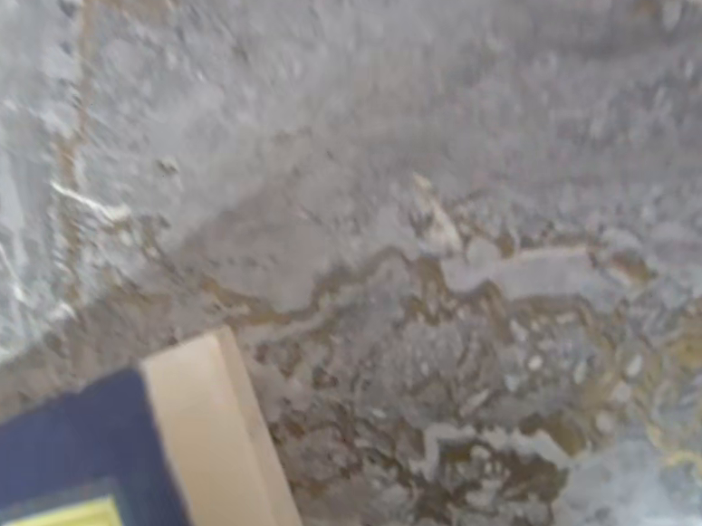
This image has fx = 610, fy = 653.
the point at (245, 232) distance to camera:
110 millimeters
the point at (566, 38) depth (from camera):
101 millimeters
the point at (185, 185) distance from viewpoint:
113 millimeters
the point at (217, 91) to the point at (344, 16) dist:
25 millimeters
the point at (659, 405) depth from viewpoint:
97 millimeters
